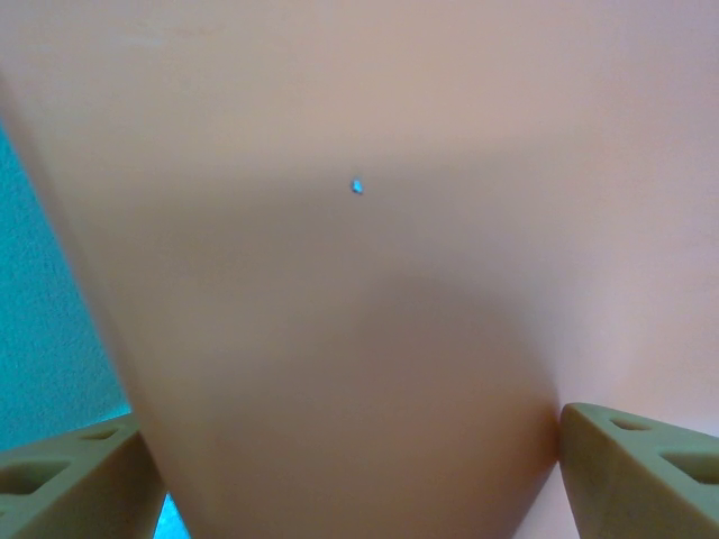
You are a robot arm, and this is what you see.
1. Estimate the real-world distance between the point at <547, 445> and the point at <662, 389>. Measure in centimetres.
Around 3.8 centimetres
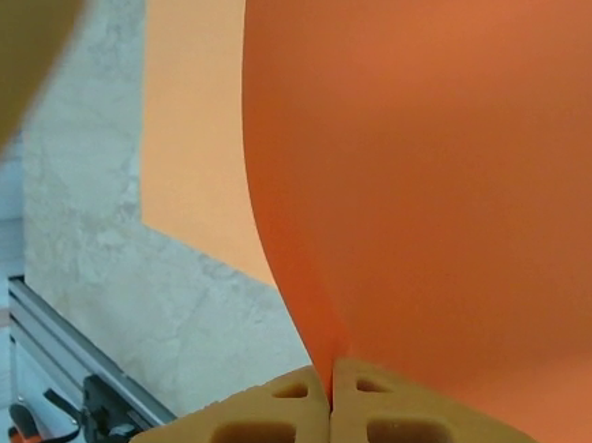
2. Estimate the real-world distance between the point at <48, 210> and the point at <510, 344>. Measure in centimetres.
Around 49.3 centimetres
